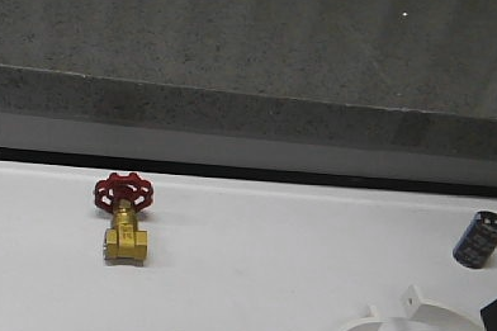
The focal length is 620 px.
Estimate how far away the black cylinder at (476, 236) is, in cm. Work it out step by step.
Physical span: about 2.9 cm
Opposite edges: (465, 229), (493, 248)
Apparent span = sqrt((493 - 465)^2 + (248 - 229)^2) = 34 px
Depth = focal length * physical span / apparent span = 620 * 2.9 / 34 = 52.9 cm
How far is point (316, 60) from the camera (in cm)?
63.0
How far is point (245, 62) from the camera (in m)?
0.604
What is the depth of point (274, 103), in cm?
57.1
